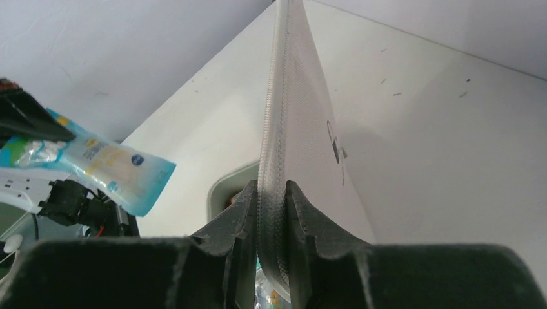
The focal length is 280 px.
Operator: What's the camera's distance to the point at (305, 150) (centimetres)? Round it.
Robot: Its depth is about 16 cm.
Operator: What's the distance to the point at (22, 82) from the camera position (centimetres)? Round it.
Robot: I'd estimate 70 cm.
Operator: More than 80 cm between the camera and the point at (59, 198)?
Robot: no
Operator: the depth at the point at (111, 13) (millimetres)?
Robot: 712 mm, roughly.
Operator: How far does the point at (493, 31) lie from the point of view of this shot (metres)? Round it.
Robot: The depth is 0.40 m.
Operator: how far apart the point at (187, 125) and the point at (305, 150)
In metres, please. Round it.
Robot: It comes to 0.63 m.
